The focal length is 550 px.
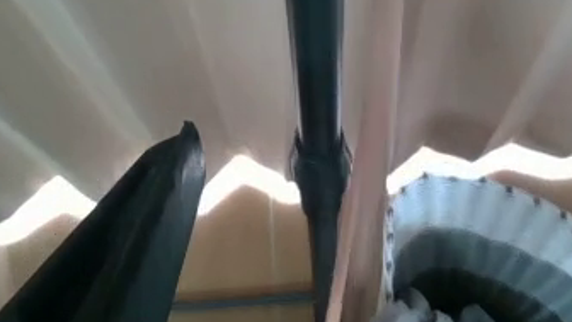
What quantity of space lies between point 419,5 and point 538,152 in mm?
507

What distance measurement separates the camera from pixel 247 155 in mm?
1078

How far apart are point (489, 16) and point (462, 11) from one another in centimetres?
5.0

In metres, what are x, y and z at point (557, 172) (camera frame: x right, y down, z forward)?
(0.547, 0.024, 1.058)

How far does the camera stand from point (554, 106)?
96.8cm

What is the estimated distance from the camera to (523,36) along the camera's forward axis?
0.842m

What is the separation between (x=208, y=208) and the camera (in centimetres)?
107.8

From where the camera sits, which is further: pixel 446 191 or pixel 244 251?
pixel 244 251

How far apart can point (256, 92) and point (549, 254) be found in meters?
0.488

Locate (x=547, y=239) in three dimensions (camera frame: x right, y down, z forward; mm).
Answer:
(337, 102, 678)

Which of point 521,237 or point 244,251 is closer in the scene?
point 521,237

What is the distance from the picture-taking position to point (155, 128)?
0.910m

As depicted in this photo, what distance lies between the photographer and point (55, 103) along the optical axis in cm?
79.2

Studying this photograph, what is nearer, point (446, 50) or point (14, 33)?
point (14, 33)

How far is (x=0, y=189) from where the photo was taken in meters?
0.988

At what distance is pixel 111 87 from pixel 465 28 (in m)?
0.508

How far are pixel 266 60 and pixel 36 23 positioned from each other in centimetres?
28.6

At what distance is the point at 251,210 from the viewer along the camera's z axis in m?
1.062

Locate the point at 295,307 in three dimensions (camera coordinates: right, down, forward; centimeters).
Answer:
(2.0, 26.1, 99.1)

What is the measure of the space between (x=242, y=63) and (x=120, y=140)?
0.865 ft

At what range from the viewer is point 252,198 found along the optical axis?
1070 mm
